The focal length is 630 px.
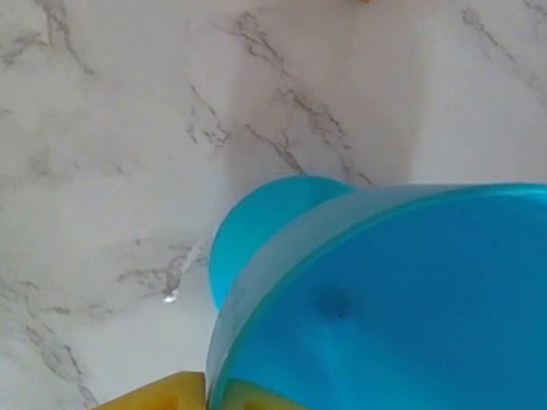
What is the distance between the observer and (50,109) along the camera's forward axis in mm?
249

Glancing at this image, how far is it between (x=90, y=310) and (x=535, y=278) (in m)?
0.17

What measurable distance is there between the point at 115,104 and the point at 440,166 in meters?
0.14

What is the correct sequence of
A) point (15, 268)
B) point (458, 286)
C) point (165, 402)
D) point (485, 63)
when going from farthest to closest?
point (485, 63)
point (15, 268)
point (458, 286)
point (165, 402)

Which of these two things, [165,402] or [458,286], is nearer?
[165,402]

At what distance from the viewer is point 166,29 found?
256 mm

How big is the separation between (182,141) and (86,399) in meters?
0.11

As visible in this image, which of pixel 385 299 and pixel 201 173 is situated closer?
pixel 385 299

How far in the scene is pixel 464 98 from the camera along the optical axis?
27.2 cm

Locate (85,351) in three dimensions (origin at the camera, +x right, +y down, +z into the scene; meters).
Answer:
(-0.075, 0.059, 0.247)

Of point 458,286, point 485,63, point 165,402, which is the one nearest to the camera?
point 165,402

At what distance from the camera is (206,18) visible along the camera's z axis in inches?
10.19

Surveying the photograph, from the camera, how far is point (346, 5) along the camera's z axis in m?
0.27

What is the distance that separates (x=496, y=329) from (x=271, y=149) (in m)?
0.14

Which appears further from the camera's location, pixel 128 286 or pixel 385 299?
pixel 128 286

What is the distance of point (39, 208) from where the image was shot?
0.25m

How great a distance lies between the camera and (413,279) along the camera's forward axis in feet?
0.45

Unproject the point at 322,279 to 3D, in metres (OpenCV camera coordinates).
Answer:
(0.010, 0.016, 0.137)

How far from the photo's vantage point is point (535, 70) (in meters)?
0.28

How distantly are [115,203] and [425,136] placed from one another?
0.13m

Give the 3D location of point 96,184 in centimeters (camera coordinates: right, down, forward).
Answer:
(-7.2, -0.8, 25.0)

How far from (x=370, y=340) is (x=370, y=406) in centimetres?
1.4

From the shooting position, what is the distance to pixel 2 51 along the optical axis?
0.811 ft
